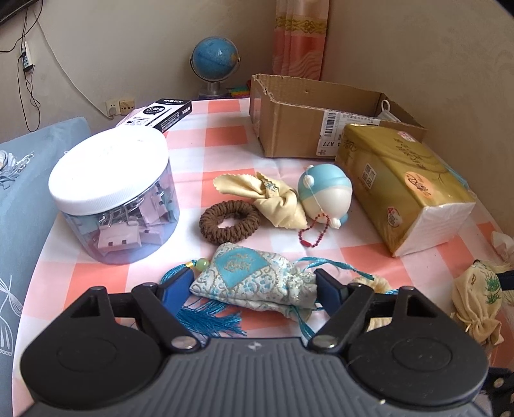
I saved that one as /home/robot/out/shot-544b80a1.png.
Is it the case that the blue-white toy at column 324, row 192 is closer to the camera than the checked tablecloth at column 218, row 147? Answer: Yes.
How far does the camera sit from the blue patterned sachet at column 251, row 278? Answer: Seen from the camera, the blue patterned sachet at column 251, row 278 lies at a depth of 134 millimeters.
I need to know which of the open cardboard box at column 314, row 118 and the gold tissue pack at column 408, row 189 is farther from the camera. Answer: Given the open cardboard box at column 314, row 118 and the gold tissue pack at column 408, row 189, the farther one from the lens is the open cardboard box.
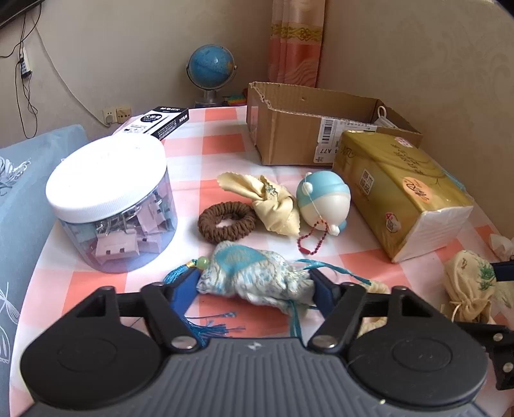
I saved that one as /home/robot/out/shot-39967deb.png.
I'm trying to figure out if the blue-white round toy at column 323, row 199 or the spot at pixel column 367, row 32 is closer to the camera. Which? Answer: Measured from the camera, the closer of the blue-white round toy at column 323, row 199 and the spot at pixel column 367, row 32 is the blue-white round toy at column 323, row 199.
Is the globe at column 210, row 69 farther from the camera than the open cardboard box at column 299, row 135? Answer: Yes.
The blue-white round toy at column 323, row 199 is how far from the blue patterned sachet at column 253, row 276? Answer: A string stretched from the blue patterned sachet at column 253, row 276 to the blue-white round toy at column 323, row 199 would measure 85 millimeters.
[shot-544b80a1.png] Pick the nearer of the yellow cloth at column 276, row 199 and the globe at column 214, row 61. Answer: Out of the yellow cloth at column 276, row 199 and the globe at column 214, row 61, closest to the camera is the yellow cloth.
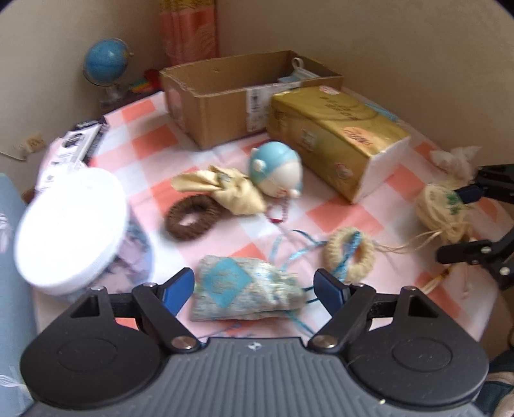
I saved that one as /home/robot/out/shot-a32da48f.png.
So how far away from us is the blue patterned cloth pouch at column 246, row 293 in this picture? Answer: The distance between the lens and the blue patterned cloth pouch at column 246, row 293 is 139 millimeters.
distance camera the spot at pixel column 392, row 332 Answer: The depth of the spot at pixel column 392, row 332 is 55 millimeters.
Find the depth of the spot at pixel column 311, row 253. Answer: The range from the camera to the spot at pixel column 311, row 253 is 187 millimeters.
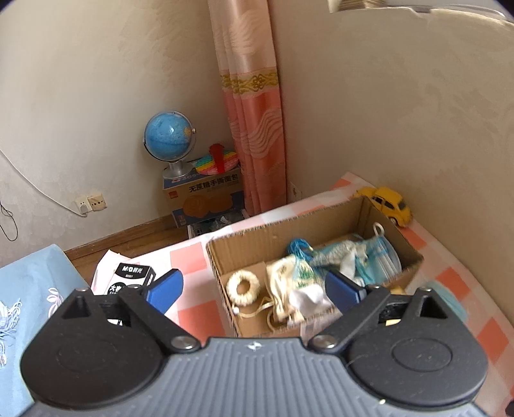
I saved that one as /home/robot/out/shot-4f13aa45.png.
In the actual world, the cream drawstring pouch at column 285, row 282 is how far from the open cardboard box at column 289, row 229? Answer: The distance of the cream drawstring pouch at column 285, row 282 from the open cardboard box at column 289, row 229 is about 76 millimeters.
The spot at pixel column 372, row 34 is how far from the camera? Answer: The distance between the lens and the spot at pixel column 372, row 34 is 290 millimeters.
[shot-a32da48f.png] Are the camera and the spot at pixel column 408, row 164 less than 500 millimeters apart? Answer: Yes.
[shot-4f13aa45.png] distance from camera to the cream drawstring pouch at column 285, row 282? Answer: In camera coordinates, the cream drawstring pouch at column 285, row 282 has a depth of 258 millimeters.
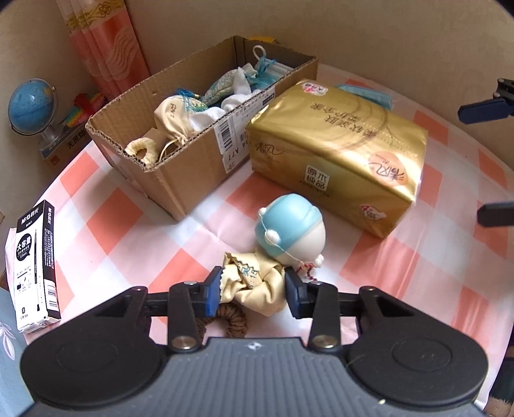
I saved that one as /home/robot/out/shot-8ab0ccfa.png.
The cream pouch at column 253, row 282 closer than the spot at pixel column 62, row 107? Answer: Yes.
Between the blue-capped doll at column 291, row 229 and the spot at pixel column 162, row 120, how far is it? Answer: The actual distance between the spot at pixel column 162, row 120 and the blue-capped doll at column 291, row 229 is close to 152 millimeters.
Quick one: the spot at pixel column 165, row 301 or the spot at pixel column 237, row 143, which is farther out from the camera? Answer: Between the spot at pixel column 237, row 143 and the spot at pixel column 165, row 301, the greater distance from the camera belongs to the spot at pixel column 237, row 143.
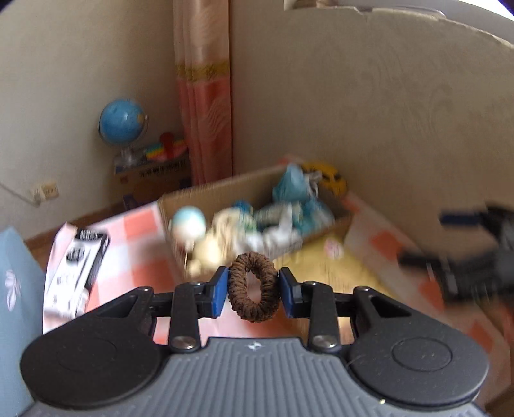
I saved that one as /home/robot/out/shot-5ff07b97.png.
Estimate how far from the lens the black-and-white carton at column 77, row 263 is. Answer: The picture puts the black-and-white carton at column 77, row 263 at a depth of 273 millimeters.
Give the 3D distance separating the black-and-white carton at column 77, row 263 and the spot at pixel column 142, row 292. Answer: Taking depth into account, the black-and-white carton at column 77, row 263 and the spot at pixel column 142, row 292 are 282 millimeters apart.
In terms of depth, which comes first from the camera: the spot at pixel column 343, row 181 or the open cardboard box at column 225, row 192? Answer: Of the spot at pixel column 343, row 181 and the open cardboard box at column 225, row 192, the lower depth value goes to the open cardboard box at column 225, row 192.
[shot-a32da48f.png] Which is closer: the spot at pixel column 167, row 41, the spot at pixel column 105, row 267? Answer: Comparing the spot at pixel column 167, row 41 and the spot at pixel column 105, row 267, the smaller distance from the camera belongs to the spot at pixel column 105, row 267.
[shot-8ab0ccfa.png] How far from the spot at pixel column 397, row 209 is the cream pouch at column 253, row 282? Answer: Taking depth into account, the cream pouch at column 253, row 282 and the spot at pixel column 397, row 209 are 106 millimeters apart.
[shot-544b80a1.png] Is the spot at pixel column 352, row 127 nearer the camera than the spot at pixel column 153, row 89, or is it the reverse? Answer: Between the spot at pixel column 352, row 127 and the spot at pixel column 153, row 89, the one closer to the camera is the spot at pixel column 352, row 127.
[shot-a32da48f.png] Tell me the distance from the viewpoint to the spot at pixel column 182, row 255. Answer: The camera is separated from the spot at pixel column 182, row 255 by 186 millimeters.
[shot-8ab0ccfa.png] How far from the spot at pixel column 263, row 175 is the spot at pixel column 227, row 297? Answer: The segment joining the spot at pixel column 227, row 297 and the spot at pixel column 263, row 175 has a length of 121 millimeters.
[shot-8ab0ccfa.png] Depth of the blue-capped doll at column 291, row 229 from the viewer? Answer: Relative to the camera, the blue-capped doll at column 291, row 229 sits at a depth of 144 millimeters.
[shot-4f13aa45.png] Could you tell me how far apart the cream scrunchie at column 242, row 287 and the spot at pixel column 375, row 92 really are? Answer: In the real scene, the cream scrunchie at column 242, row 287 and the spot at pixel column 375, row 92 are separated by 401 millimeters, point to point.
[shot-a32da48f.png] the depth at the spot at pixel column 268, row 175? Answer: The spot at pixel column 268, row 175 sits 196 millimeters from the camera.
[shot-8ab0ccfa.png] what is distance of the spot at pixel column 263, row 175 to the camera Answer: As far as I can tell, the spot at pixel column 263, row 175 is 220 millimeters from the camera.
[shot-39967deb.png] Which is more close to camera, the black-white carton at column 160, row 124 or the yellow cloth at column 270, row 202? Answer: Of the black-white carton at column 160, row 124 and the yellow cloth at column 270, row 202, nearest the camera position is the yellow cloth.
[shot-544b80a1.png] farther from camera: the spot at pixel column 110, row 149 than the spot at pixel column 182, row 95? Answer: No.
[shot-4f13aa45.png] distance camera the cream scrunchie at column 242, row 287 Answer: The z-distance from the camera to the cream scrunchie at column 242, row 287 is 297 millimeters.
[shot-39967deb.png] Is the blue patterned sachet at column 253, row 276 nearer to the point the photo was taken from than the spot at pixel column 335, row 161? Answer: Yes.
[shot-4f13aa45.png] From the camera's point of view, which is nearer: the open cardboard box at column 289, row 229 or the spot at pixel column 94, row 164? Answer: Weighing the open cardboard box at column 289, row 229 against the spot at pixel column 94, row 164 for camera distance, the nearer is the open cardboard box at column 289, row 229.
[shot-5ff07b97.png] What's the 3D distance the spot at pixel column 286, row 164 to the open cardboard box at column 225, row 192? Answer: The distance from the spot at pixel column 286, row 164 to the open cardboard box at column 225, row 192 is 249 millimeters.
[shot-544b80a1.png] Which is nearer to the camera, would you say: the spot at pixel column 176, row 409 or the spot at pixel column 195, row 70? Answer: Between the spot at pixel column 195, row 70 and the spot at pixel column 176, row 409, the nearer to the camera turns out to be the spot at pixel column 176, row 409.
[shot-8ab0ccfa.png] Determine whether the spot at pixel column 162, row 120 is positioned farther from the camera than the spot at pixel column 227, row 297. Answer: Yes.
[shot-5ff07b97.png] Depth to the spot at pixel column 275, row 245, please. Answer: Seen from the camera, the spot at pixel column 275, row 245 lies at a depth of 254 millimeters.
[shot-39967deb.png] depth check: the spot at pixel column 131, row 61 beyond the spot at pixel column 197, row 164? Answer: Yes.
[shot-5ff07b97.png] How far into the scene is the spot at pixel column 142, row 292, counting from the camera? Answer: The camera sees the spot at pixel column 142, row 292 at a depth of 89 millimeters.
